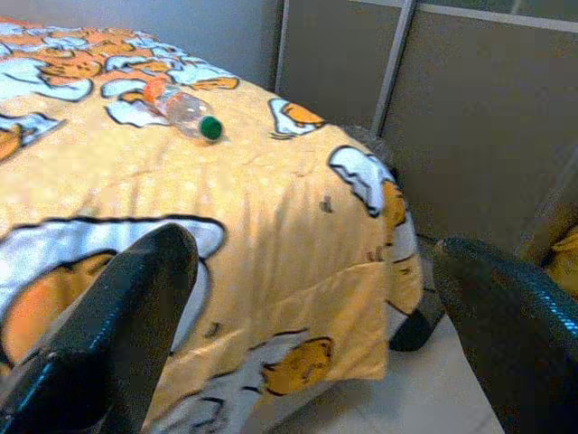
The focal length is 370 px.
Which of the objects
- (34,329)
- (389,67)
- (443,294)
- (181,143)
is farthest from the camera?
(389,67)

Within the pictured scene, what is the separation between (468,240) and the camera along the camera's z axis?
9.2 centimetres

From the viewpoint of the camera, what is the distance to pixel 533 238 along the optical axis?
3.394ft

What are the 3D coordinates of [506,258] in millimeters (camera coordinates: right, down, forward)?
(48, 10, 80)

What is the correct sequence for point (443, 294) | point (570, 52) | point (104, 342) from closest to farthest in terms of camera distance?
point (104, 342) < point (443, 294) < point (570, 52)

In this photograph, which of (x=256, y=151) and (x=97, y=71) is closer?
(x=256, y=151)

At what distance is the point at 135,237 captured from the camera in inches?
14.52

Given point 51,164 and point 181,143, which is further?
point 181,143

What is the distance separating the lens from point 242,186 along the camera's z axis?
0.453 meters

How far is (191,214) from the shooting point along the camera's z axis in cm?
40.5

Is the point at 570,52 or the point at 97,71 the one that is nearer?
the point at 97,71

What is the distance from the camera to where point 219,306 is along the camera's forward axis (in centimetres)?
41.5

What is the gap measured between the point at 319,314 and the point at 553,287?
0.504 meters

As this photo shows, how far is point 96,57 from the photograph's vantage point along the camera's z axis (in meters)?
0.832

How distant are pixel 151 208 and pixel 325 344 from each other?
36.1 centimetres

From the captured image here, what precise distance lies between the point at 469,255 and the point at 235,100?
0.631m

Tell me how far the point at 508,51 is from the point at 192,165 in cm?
95.4

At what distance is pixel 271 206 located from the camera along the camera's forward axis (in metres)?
0.454

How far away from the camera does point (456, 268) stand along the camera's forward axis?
3.55 inches

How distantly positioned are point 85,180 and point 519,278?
41.4 cm

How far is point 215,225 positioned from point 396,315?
491 mm

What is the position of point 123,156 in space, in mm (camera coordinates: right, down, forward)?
(-196, -68, 437)

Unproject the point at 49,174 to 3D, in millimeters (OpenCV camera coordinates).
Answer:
(-252, -42, 388)
